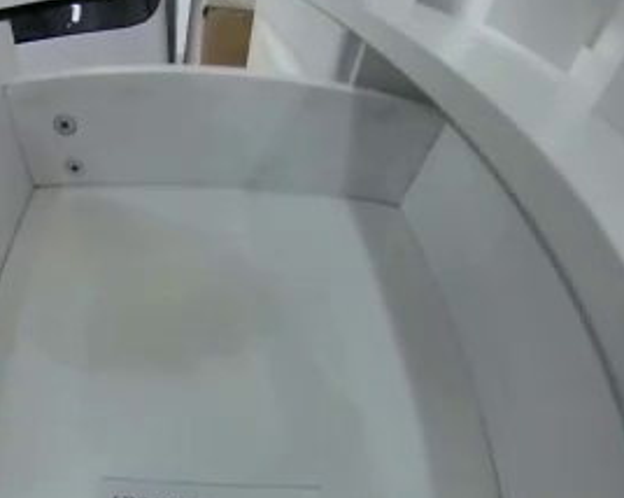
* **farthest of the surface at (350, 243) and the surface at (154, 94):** the surface at (350, 243)
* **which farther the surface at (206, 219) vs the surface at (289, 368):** the surface at (206, 219)
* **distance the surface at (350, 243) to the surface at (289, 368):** 11 cm
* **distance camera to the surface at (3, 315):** 14 cm
